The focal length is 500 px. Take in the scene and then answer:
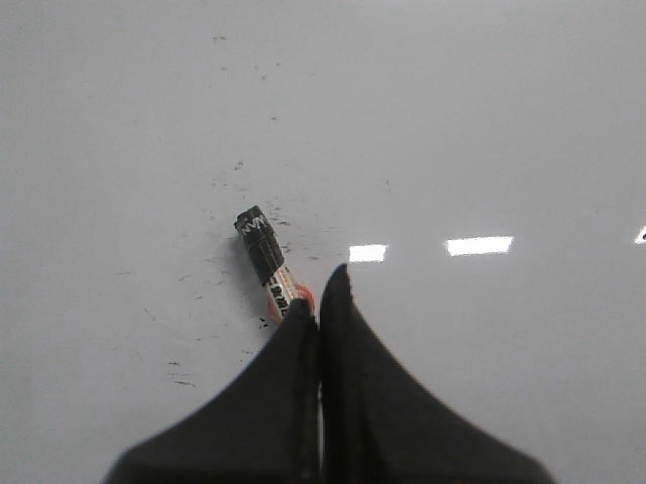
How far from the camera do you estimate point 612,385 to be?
318 millimetres

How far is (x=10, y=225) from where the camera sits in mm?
333

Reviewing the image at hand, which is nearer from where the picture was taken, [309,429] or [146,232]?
[309,429]

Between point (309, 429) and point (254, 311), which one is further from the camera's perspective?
point (254, 311)

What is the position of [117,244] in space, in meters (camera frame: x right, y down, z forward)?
(-0.137, 0.015, 0.332)

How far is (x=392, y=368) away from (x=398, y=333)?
9.84 inches

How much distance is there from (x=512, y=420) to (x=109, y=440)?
251 millimetres

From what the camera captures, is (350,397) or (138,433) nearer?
(350,397)

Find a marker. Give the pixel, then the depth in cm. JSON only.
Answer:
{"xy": [267, 257], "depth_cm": 30.5}

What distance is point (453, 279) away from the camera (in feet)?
1.079

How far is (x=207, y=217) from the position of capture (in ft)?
1.098

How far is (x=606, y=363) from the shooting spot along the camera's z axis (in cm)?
32.0

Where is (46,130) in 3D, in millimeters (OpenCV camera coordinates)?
(-188, -62, 342)

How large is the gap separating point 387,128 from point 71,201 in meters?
0.219

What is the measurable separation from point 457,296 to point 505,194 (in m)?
0.077

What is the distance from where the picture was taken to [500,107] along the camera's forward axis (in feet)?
1.139

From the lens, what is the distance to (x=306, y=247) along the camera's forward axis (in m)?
0.333

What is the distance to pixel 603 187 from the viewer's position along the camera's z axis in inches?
13.35
